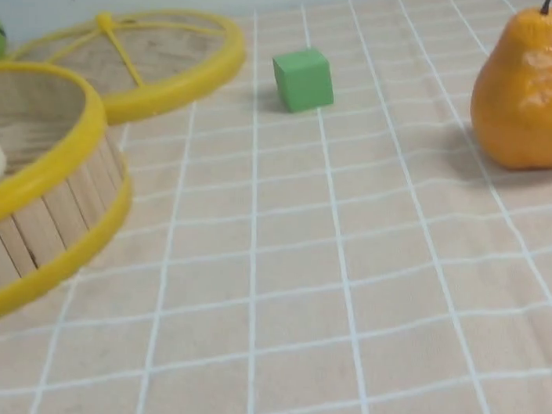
How far off is the spot at pixel <490, 16> from whoever took this picture? (in mm) about 635 millimetres
From where the camera stands, is the spot at pixel <179, 48> or the spot at pixel <169, 153> closer? the spot at pixel <169, 153>
For this image, is the camera closer to the spot at pixel <283, 142> or not, when compared with the spot at pixel <5, 295>? Reply YES or NO. NO
From where this photo was taken, how far away is the spot at pixel <133, 304>? (in mm) about 378 millimetres
How far does the spot at pixel <174, 339> sit from the spot at pixel <133, 304>? (in mm) about 40 millimetres
